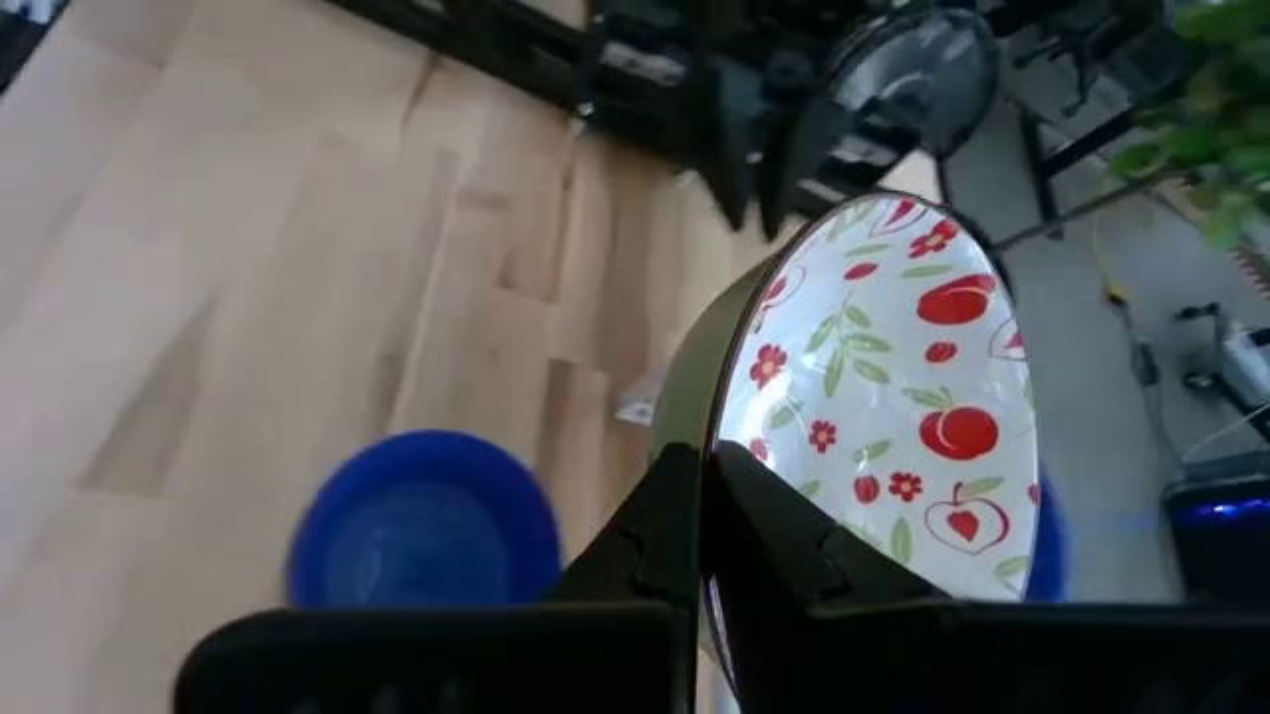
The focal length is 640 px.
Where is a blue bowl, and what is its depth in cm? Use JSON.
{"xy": [425, 532], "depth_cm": 33.0}
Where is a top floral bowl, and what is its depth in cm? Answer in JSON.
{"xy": [876, 393], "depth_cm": 18.1}
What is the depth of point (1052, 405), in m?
2.405
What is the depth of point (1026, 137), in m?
3.252
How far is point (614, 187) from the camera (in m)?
0.526
